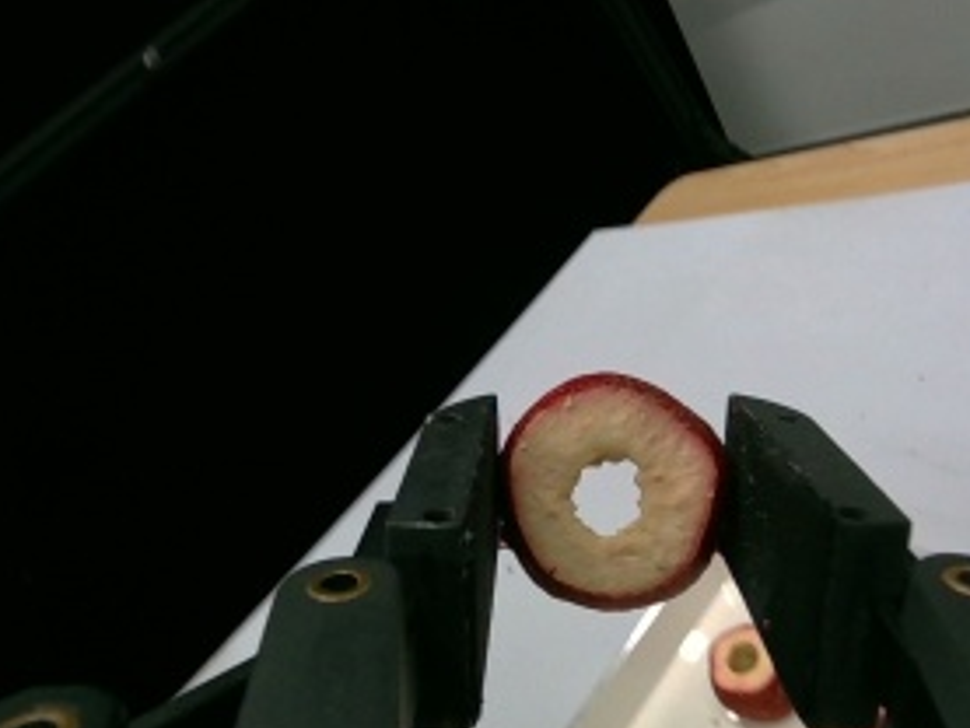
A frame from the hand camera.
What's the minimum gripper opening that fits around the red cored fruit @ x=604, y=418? Maybe 2.3 centimetres.
